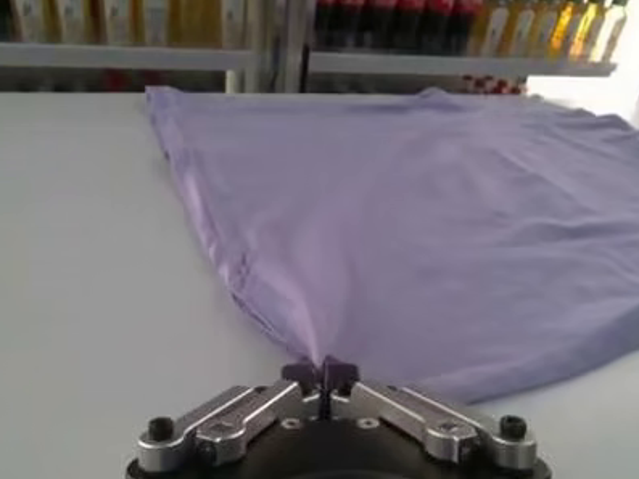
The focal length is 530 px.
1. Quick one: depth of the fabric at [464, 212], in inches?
It's 15.8 inches away.
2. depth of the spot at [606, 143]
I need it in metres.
About 0.600 metres.
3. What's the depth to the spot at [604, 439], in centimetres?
Looks like 23.8 centimetres.
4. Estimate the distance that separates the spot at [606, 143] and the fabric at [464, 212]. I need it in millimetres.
My estimate is 300 millimetres.
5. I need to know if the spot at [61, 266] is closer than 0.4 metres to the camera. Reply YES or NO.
YES
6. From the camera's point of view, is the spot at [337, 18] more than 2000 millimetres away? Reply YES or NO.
NO
